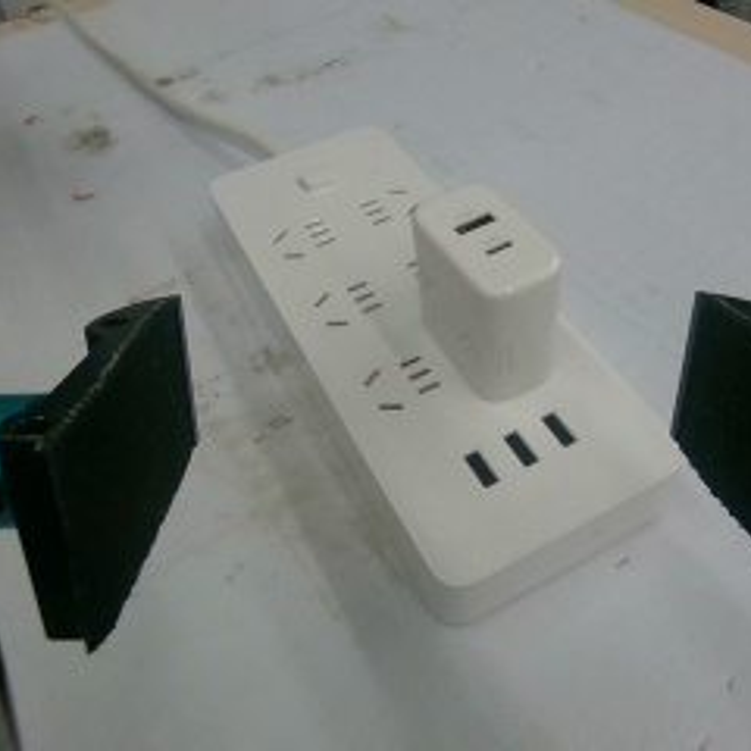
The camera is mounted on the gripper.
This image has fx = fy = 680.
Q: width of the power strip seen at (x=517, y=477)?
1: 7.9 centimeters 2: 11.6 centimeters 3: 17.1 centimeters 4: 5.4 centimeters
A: 1
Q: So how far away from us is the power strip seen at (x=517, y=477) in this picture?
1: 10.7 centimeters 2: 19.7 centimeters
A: 2
